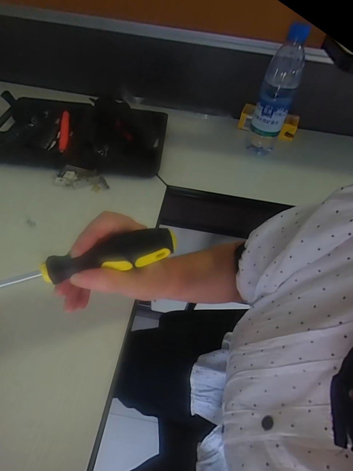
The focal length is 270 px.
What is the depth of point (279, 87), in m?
0.478
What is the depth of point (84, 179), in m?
0.467
